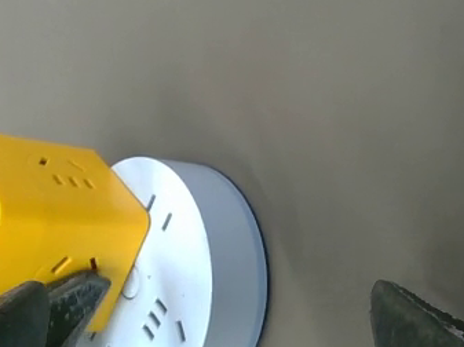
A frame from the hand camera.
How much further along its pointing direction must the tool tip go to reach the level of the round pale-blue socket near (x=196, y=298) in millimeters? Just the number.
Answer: 20
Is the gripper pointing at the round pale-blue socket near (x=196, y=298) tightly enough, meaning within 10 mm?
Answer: No
